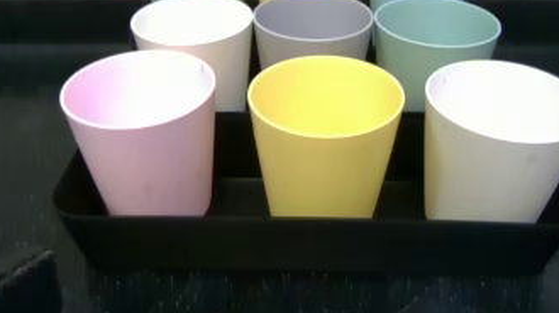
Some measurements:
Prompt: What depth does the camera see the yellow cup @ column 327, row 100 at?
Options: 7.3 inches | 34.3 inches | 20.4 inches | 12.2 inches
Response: 12.2 inches

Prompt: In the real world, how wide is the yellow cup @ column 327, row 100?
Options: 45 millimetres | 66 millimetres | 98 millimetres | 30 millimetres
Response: 66 millimetres

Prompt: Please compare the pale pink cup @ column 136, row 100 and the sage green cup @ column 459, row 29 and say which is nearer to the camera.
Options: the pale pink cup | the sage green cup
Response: the pale pink cup

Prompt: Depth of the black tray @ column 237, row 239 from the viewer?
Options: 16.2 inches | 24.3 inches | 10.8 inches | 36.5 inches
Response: 10.8 inches

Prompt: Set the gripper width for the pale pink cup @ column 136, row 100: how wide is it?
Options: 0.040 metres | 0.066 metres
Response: 0.066 metres

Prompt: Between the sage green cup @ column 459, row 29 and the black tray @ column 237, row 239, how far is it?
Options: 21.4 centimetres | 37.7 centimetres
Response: 21.4 centimetres

